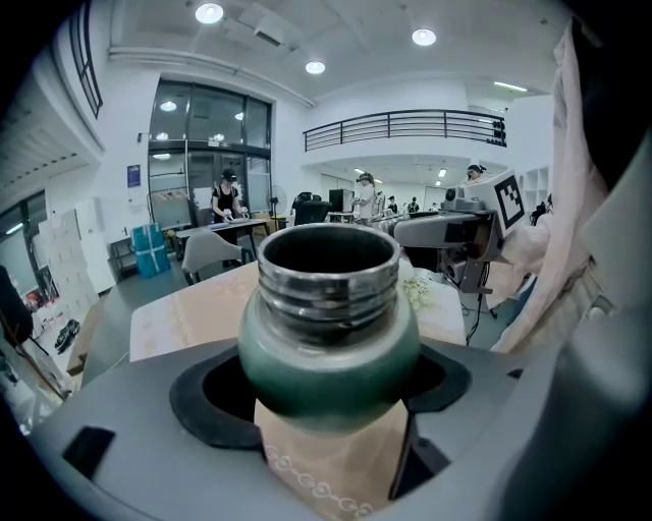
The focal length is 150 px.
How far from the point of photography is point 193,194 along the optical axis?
2.846 m

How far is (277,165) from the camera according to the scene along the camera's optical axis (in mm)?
4400

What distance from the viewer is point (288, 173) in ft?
15.888

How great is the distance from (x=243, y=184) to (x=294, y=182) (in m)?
1.830

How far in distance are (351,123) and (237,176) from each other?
3.889 m

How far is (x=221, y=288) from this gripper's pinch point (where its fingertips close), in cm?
44.5

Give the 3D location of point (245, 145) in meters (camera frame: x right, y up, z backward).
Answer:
(-2.452, 3.451, -3.617)

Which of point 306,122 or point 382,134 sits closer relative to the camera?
point 382,134

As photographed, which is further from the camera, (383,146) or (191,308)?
(383,146)

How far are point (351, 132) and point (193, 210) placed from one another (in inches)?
198.45

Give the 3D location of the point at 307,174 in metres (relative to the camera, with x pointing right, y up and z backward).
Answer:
(-0.788, 3.359, -5.506)

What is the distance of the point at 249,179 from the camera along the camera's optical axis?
13.527 ft

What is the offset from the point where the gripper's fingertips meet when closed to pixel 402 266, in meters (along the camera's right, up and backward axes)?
(0.162, 0.041, -0.216)

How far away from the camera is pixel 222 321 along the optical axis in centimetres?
29.2

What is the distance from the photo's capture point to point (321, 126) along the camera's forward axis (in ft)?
14.253

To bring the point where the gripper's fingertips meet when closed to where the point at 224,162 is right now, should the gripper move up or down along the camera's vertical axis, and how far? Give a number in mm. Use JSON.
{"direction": "up", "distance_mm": 2768}

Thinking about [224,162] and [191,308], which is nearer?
[191,308]

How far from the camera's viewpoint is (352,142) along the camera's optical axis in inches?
160.57

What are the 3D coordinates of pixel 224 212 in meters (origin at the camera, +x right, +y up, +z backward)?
(-1.416, 0.668, -1.841)

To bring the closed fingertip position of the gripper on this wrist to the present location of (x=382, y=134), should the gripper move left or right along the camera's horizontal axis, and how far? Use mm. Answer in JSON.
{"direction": "right", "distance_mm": 1596}

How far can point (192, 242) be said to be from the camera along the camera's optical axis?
3.032 ft

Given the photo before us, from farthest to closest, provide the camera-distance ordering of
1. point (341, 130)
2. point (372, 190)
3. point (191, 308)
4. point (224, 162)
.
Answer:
point (341, 130) > point (224, 162) > point (372, 190) > point (191, 308)

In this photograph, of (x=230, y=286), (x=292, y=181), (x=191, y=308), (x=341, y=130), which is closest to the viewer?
(x=191, y=308)

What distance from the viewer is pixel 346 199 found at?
10.232ft

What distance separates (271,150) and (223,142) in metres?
1.599

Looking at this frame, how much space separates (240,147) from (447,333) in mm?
5537

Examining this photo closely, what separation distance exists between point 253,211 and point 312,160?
277.1cm
